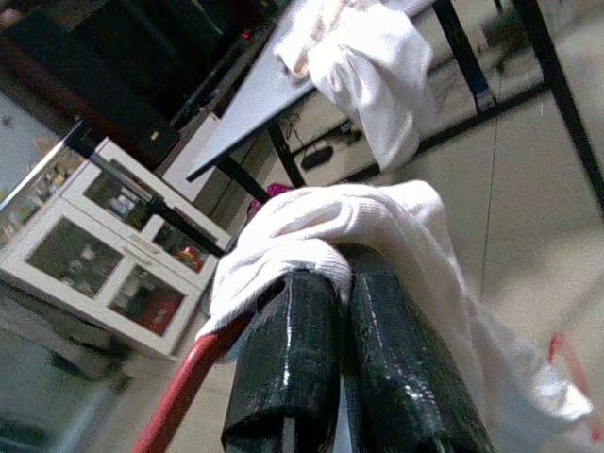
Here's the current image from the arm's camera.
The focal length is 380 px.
At what distance from the camera does the spot at pixel (320, 244) appear? (in inches)
=> about 3.3 inches
Which is closest to the camera between the spot at pixel (403, 136) and the spot at pixel (347, 200)?
=> the spot at pixel (347, 200)
The spot at pixel (277, 110) is how far from the camera? (in inches)
=> about 25.5 inches
What depth does the camera see the spot at pixel (231, 340) at? (in inches)
=> about 3.4 inches
camera to the spot at pixel (351, 331) distance pls
(in inches)
=> about 2.8 inches
